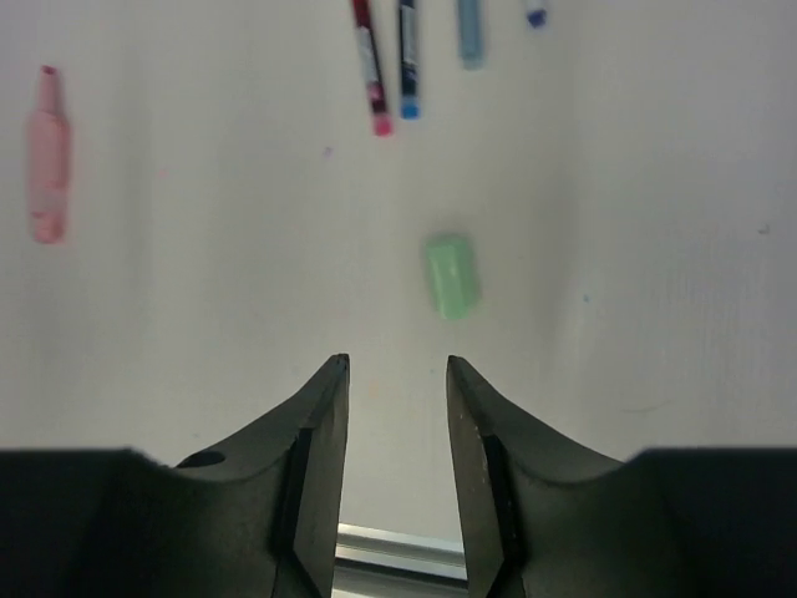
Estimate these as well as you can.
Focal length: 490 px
Is it true that the pink highlighter @ x=47, y=130 is anywhere but the left half of the image?
A) yes
B) no
B) no
Which way, left or right in the image, would the green highlighter @ x=450, y=254 be shoved if the pink highlighter @ x=47, y=130 were pushed straight into it?
A) left
B) right
B) right
